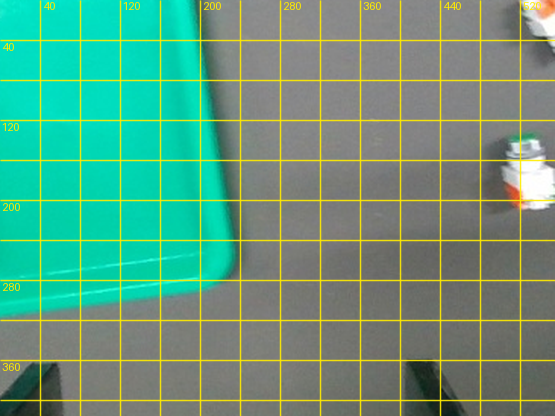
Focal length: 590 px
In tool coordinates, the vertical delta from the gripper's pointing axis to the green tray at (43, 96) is 102 millimeters up.
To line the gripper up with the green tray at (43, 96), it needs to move 188 millimeters left.
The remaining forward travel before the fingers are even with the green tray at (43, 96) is 350 millimeters.
